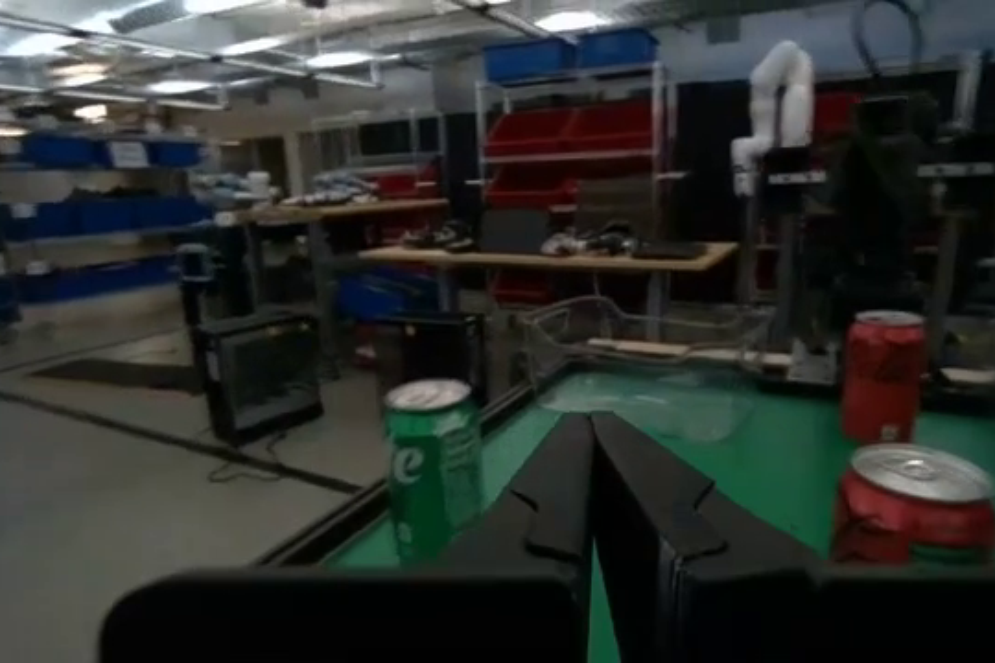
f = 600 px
Leaving out the nearer of the red can at pixel (916, 514) and the green can at pixel (433, 417) to the camera, is the green can at pixel (433, 417) the one left? -> yes
Which of the two gets the larger horizontal pixel coordinate, the red can at pixel (916, 514) or the green can at pixel (433, 417)? -> the red can
For a person standing where the camera is and facing the same way, which hand, right or left, is farther from the red can at pixel (916, 514)? -> left
